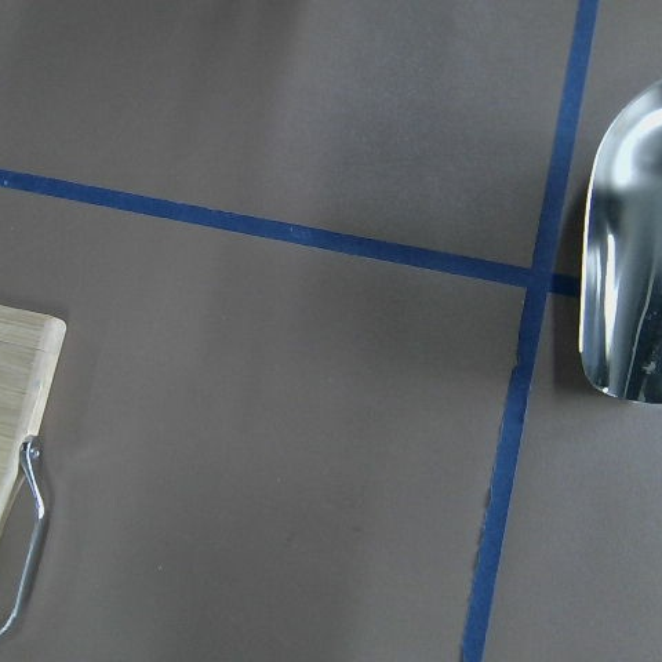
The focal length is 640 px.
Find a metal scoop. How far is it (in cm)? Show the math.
Pixel: (653, 178)
Opposite edges: (642, 93), (642, 402)
Apparent size = 402 − 93 = 309 px
Real size ≈ 14.3 cm
Depth = focal length × real size ÷ apparent size = 640 × 14.3 ÷ 309 = 29.6 cm
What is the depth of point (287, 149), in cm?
34.4
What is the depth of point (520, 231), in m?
0.325
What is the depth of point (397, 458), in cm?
31.6
